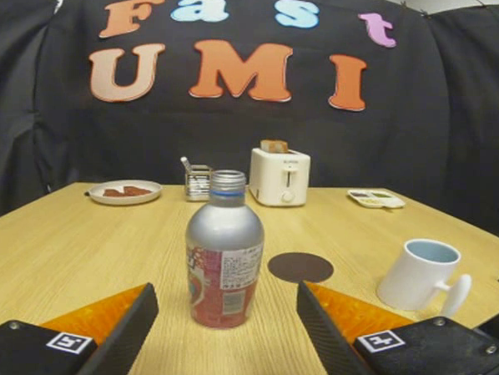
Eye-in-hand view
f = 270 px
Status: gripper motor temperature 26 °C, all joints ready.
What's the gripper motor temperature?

The gripper motor is at 26 °C.

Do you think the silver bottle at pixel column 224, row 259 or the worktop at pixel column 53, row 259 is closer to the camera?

silver bottle

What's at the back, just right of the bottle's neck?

A white toaster

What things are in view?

Bottle, mug, toaster, plate, dark round mat, wire holder, small tray, wall letters

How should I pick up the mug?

Grip it gently by the handle or rim and lift it slowly, as it may be breakable.

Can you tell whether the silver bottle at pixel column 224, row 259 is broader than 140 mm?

No.

